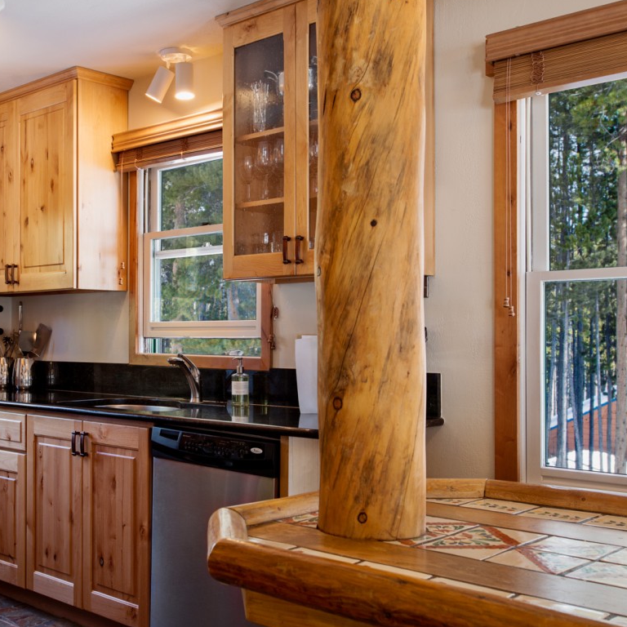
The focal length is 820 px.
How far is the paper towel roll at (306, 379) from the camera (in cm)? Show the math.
Opposite edges: (306, 334), (306, 414)
Physical span ≈ 29.5 cm
Span in pixels = 414 - 334 = 80 px
Depth = focal length × physical span / span in pixels = 820 × 29.5 / 80 = 302.4 cm
